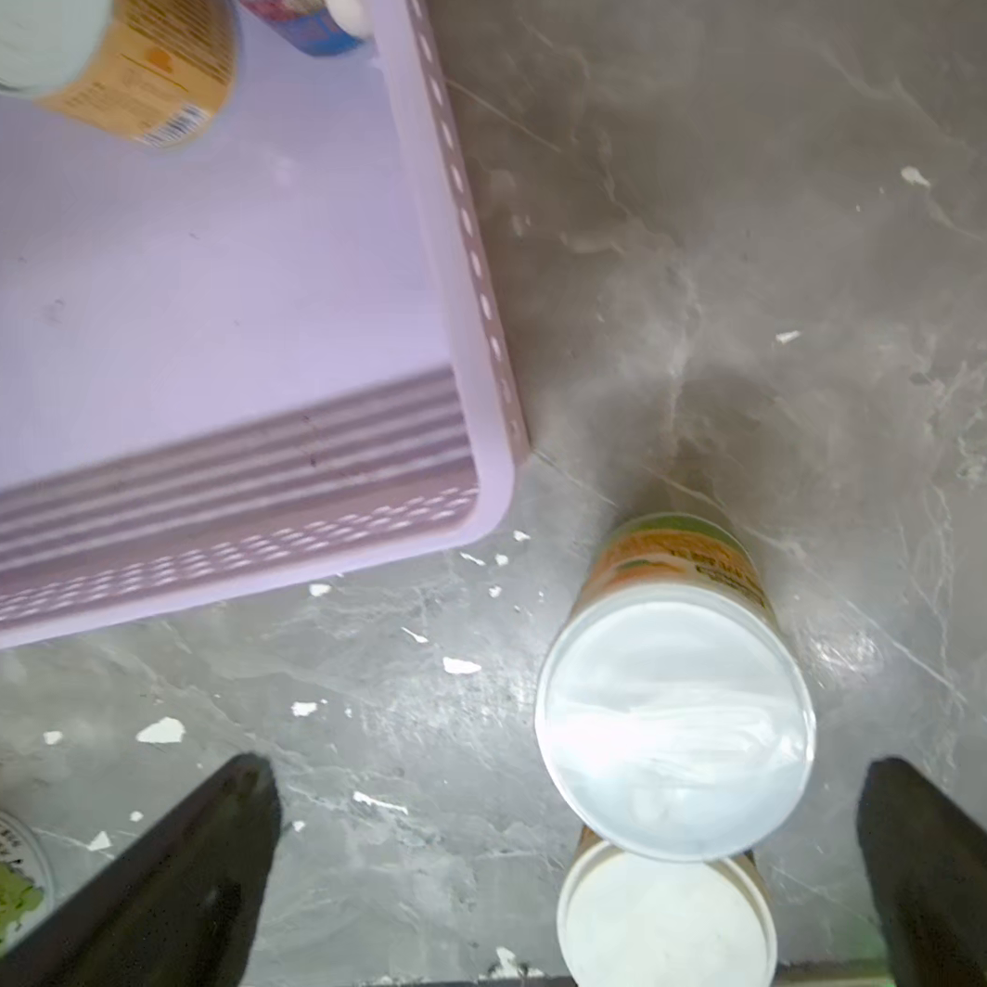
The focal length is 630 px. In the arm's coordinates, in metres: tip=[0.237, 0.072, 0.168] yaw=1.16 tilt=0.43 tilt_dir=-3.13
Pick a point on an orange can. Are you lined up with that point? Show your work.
Orange can: pixel (675, 721)
Going straight down, the gripper lands at: (611, 602)
Gap right in the image ≈ 0.019 m
Gap up in the image ≈ -0.029 m
Image right, in the arm's axes = (cos(yaw), sin(yaw)) = (cos(1.16), sin(1.16)) = (0.399, 0.917)
Image up, in the arm's axes = (-sin(yaw), cos(yaw)) = (-0.917, 0.399)
Move = gap right * image right + gap up * image up = 0.019 * (0.399, 0.917) + (-0.029) * (-0.917, 0.399) = (0.034, 0.006) m
New position = tip + move = (0.237, 0.072) + (0.034, 0.006) = (0.271, 0.078) m
Length of the move = sqrt(0.034^2 + 0.006^2) = 0.035 m
Lined up (within 0.02 m)? 0.035 >= 0.02, so no
